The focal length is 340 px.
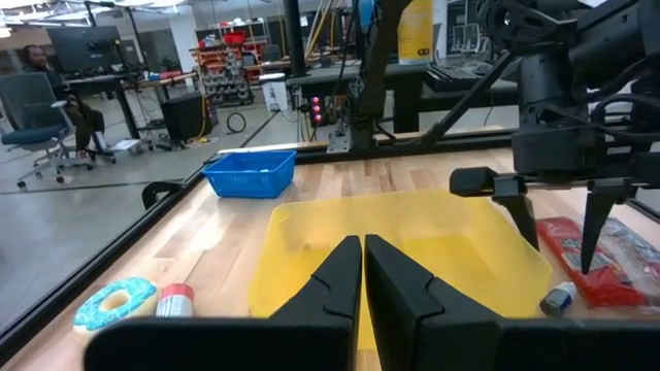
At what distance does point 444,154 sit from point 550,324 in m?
0.73

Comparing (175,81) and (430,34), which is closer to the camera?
(430,34)

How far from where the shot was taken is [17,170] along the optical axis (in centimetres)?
366.8

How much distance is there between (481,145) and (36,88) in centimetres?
400.5

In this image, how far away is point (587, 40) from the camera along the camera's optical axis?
0.27 m

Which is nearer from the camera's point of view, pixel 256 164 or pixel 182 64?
pixel 256 164

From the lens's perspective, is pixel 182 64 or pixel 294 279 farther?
pixel 182 64

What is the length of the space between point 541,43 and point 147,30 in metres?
4.95

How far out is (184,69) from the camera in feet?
14.64

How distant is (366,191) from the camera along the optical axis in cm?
59.6

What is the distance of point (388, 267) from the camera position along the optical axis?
8.0cm

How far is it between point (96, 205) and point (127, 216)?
0.48 metres

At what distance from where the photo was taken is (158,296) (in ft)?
1.19

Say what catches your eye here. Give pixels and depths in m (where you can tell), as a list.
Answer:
- red packet [596,264]
- yellow bin [414,247]: 0.429 m

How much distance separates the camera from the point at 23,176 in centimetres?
334.7

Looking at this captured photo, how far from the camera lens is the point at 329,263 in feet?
0.27

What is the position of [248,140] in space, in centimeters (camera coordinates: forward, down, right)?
(355.5, -50.7, -90.2)

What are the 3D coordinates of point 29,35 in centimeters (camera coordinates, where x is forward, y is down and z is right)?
(333.0, -153.7, -305.1)
